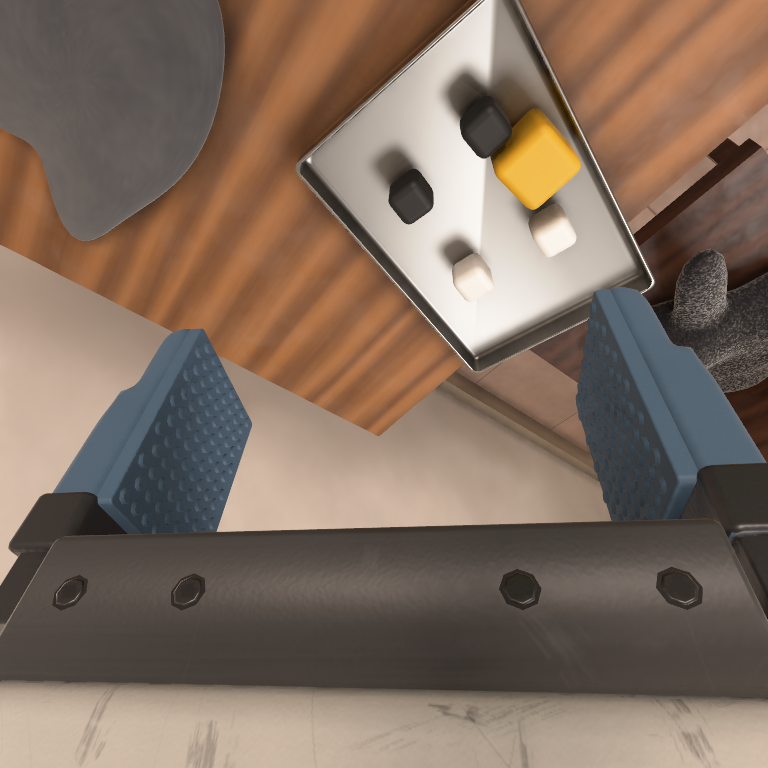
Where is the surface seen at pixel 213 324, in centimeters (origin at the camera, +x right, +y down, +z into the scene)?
(-21.5, -7.5, 61.7)

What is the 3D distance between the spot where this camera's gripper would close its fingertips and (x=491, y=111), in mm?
349

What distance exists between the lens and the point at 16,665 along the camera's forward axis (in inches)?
2.44

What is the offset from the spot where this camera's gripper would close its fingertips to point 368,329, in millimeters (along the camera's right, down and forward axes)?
(-23, -63, 477)

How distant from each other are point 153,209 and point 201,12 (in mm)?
204

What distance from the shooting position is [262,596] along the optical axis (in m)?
0.063

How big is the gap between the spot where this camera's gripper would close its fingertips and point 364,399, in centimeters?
56.6

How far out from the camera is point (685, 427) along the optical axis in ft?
0.260

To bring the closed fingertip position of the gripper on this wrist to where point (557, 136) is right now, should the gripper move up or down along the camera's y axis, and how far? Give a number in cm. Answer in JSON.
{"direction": "up", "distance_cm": 19.4}

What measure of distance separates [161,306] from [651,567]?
63.5 centimetres

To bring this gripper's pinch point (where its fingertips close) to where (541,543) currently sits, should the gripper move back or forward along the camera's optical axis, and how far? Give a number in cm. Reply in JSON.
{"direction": "back", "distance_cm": 6.9}

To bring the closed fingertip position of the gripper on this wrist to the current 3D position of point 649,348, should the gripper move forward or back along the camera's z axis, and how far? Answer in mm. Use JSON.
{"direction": "back", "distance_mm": 38}

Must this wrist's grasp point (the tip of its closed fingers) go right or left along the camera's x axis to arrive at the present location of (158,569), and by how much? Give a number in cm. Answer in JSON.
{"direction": "left", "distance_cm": 3.5}

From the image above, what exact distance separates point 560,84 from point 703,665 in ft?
1.460

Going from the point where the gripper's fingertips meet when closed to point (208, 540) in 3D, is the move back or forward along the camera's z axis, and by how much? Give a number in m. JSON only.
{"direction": "back", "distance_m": 0.061}

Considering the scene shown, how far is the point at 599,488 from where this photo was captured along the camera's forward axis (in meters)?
1.984

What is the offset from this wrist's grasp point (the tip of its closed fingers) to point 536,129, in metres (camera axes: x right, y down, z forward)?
(0.118, -0.198, 0.258)

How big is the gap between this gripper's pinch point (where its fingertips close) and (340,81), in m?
0.390

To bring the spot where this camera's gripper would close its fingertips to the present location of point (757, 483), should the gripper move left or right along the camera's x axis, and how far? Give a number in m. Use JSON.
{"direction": "right", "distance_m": 0.049}

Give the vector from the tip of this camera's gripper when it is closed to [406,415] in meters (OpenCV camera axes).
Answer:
(0.065, 0.101, 1.362)
